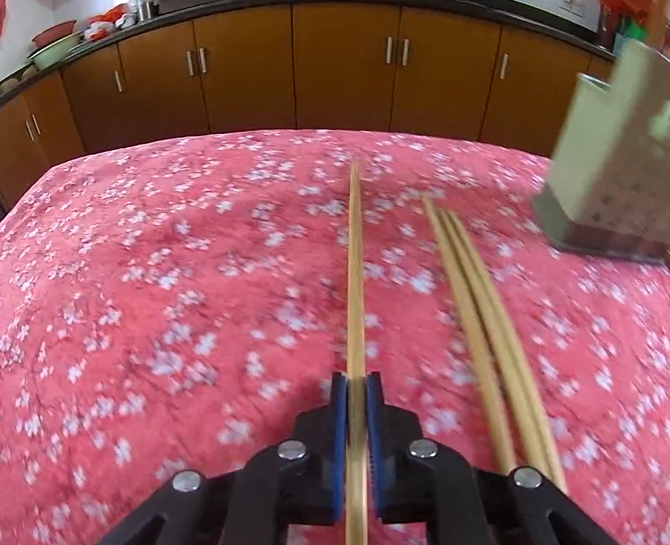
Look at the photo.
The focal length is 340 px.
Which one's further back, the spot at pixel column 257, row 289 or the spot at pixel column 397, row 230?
The spot at pixel column 397, row 230 is the more distant one.
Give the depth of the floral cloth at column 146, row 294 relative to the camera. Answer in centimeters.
Close to 15.9 centimeters.
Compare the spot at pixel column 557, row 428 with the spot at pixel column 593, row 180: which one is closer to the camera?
The nearer one is the spot at pixel column 557, row 428.
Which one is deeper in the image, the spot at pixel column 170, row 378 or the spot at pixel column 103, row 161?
The spot at pixel column 103, row 161, it's more distant.
